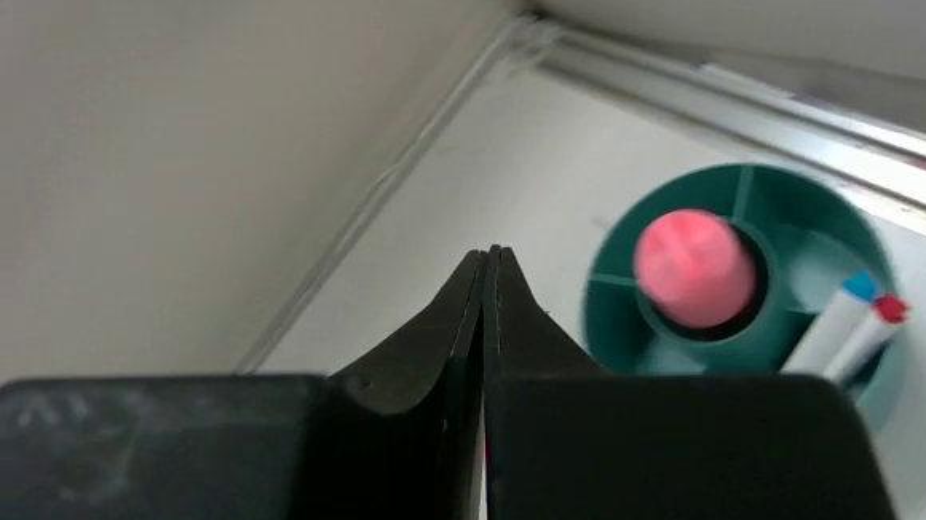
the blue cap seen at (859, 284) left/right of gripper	Right
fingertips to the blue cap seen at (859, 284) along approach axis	46 mm
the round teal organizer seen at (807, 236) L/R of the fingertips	Right
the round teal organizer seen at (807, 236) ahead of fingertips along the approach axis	122 mm
